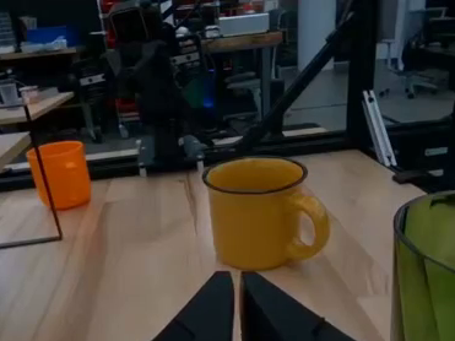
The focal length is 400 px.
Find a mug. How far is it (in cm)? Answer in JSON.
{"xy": [259, 201], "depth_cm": 38.5}
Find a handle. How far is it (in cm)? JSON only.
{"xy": [305, 203], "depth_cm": 39.3}
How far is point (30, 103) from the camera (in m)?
2.195
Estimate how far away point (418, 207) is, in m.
0.190
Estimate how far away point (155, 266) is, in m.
0.460
